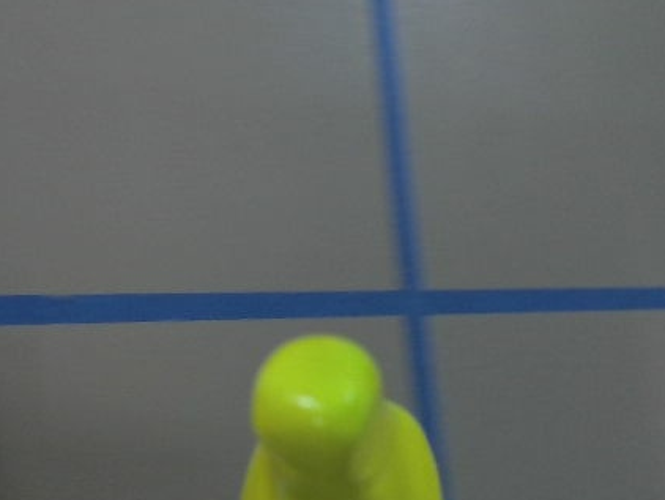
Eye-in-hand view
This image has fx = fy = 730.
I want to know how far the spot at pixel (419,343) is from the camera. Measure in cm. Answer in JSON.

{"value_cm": 28.9}

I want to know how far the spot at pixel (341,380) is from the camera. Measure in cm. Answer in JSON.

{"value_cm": 9.8}

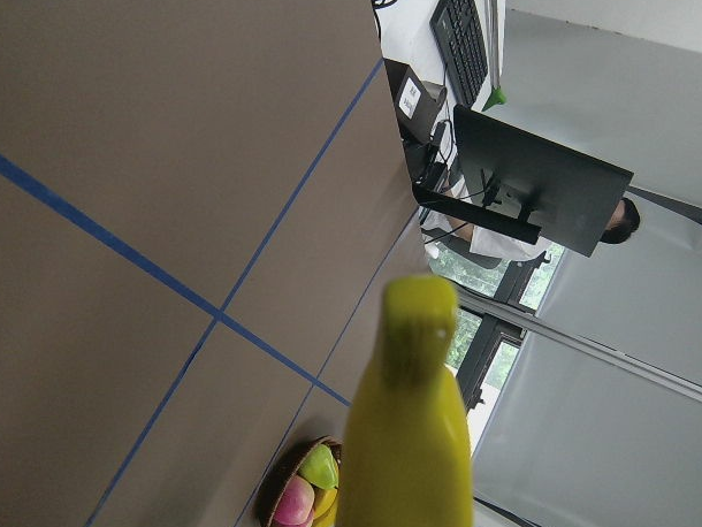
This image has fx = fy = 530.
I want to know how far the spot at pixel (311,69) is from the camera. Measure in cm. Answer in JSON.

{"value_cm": 57.7}

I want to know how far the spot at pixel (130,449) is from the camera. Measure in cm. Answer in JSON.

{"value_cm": 55.8}

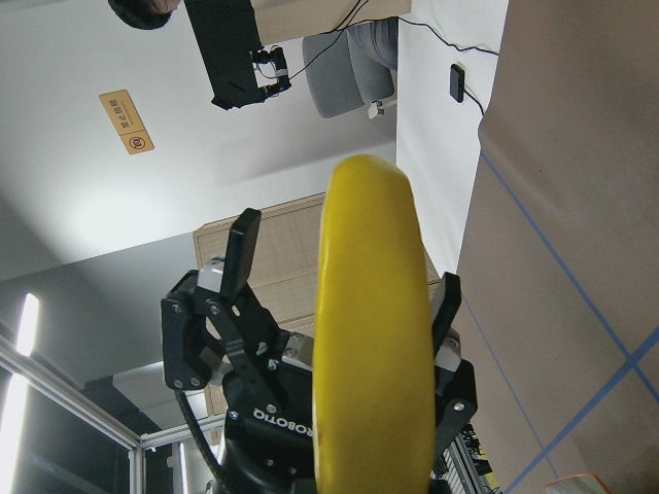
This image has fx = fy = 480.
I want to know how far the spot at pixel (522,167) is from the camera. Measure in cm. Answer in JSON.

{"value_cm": 68.6}

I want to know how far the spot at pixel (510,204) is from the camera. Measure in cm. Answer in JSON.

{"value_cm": 75.5}

